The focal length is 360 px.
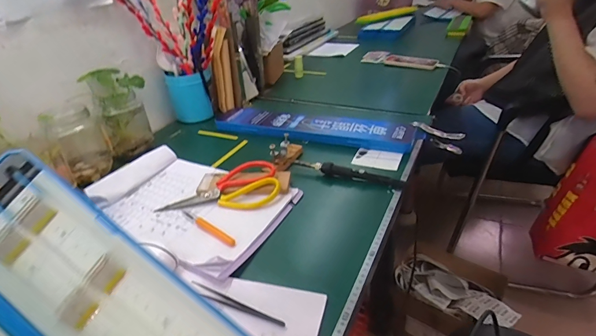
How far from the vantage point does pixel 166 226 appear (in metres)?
0.545

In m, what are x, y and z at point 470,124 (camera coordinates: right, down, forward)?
(0.524, -0.133, 1.081)

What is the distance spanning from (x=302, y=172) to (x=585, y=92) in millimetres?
756

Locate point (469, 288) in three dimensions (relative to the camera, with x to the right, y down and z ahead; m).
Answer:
(0.470, 0.329, 0.973)

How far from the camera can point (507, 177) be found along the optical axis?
1.074 meters

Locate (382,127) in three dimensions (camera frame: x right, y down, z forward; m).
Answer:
(0.177, -0.085, 0.741)

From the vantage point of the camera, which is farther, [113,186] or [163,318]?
[113,186]

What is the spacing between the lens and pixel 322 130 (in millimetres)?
767

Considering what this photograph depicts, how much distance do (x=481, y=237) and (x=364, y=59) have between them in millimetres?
889

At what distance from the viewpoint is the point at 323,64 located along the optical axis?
4.785 ft

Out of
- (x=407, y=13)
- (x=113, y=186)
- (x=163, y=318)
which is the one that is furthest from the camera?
(x=407, y=13)

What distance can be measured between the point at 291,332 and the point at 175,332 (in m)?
0.164

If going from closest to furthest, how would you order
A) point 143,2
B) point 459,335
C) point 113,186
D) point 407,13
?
point 459,335 → point 113,186 → point 143,2 → point 407,13

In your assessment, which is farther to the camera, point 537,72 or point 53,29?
point 537,72

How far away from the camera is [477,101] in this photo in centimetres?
121.9

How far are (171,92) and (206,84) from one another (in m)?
0.090

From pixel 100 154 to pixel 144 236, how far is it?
279 mm

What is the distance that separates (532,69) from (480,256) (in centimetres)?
78.5

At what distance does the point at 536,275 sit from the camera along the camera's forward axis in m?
1.375

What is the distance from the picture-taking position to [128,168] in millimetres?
648

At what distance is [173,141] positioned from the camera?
34.55 inches

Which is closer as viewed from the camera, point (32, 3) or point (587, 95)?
point (32, 3)

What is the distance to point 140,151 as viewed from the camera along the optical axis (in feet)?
2.559
